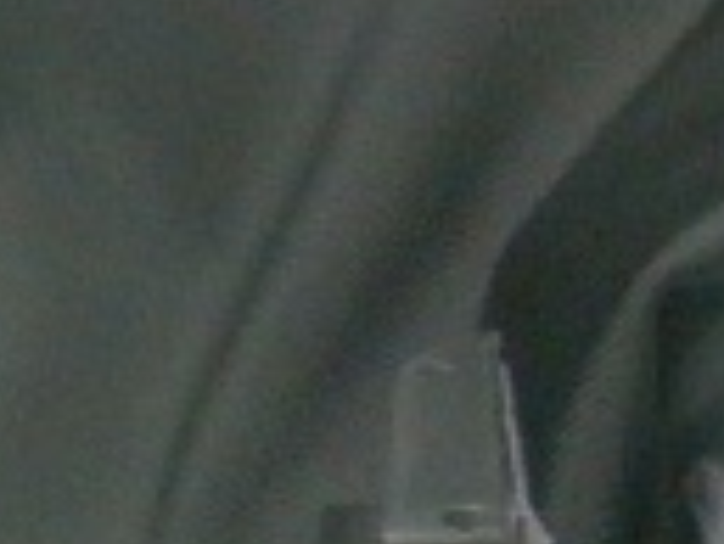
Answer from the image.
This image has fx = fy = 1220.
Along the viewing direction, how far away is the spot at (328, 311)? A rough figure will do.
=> roughly 4 inches
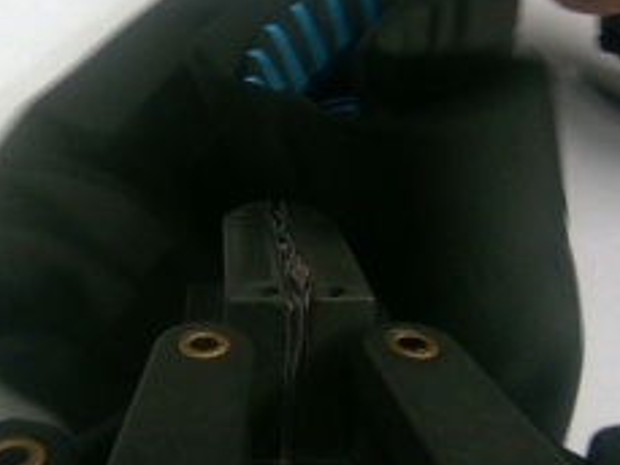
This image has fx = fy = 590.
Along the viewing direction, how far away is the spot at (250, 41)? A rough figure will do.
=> roughly 6 inches
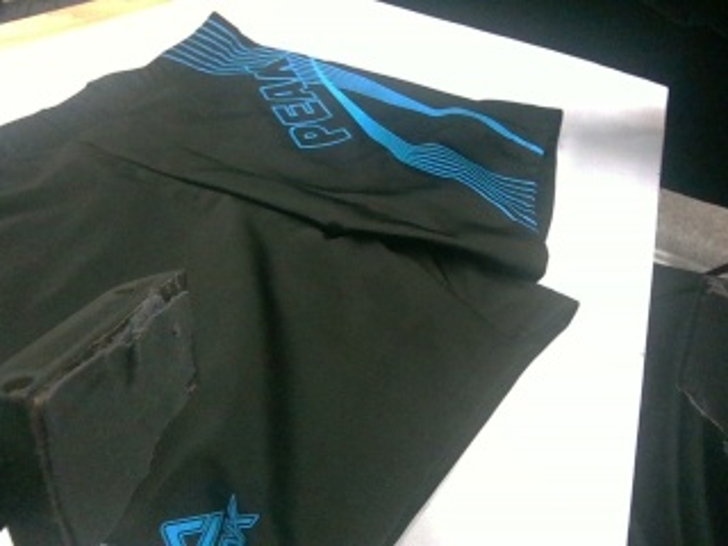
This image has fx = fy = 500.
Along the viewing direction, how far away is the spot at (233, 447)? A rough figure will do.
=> roughly 7 inches
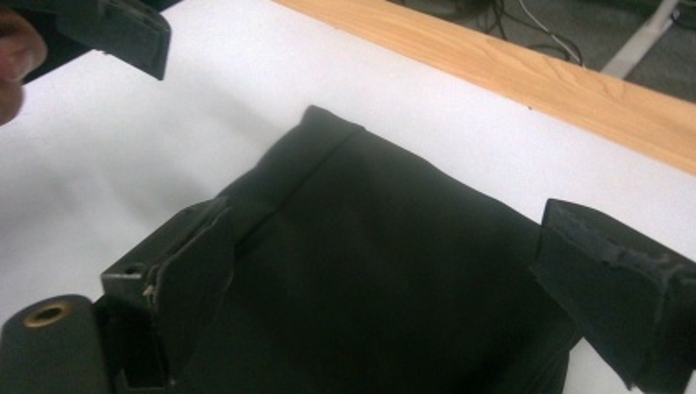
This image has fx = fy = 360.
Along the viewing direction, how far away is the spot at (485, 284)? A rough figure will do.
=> roughly 7 inches
